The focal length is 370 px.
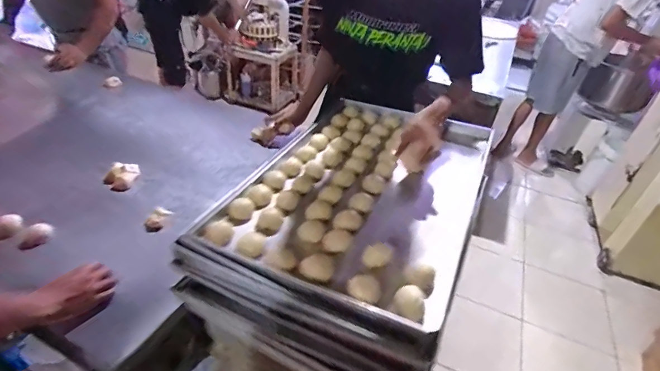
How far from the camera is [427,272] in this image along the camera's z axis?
610mm

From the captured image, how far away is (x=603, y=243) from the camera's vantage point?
6.848 ft

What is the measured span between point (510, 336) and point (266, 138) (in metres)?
1.257

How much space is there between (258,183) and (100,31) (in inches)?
60.73

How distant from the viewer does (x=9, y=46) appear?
1562 mm

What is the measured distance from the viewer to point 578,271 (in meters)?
2.222

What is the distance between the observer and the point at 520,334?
60.36 inches

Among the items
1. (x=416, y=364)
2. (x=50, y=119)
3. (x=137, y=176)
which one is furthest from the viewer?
(x=50, y=119)

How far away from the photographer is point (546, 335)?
149.9 centimetres

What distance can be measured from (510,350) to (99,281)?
1.501m

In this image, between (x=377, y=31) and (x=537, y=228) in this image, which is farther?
(x=537, y=228)

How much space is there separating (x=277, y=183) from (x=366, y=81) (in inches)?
20.40

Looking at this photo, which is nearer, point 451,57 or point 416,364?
point 416,364

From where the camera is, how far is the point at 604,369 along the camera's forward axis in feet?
4.516

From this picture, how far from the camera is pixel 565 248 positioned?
2.313 m

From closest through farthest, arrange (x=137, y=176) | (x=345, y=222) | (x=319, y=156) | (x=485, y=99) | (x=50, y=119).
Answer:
(x=345, y=222) → (x=319, y=156) → (x=137, y=176) → (x=50, y=119) → (x=485, y=99)

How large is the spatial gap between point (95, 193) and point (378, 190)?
0.794 metres

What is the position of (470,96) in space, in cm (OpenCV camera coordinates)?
(68.0, -43.1, 181.2)

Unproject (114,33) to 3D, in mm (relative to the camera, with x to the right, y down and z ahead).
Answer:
(-1102, -774, 1912)

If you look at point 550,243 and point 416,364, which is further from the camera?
point 550,243

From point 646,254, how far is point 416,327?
2.039 m

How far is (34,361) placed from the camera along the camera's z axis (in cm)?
108.3

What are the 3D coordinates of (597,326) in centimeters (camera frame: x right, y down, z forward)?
(124.4, 65.5, 174.0)
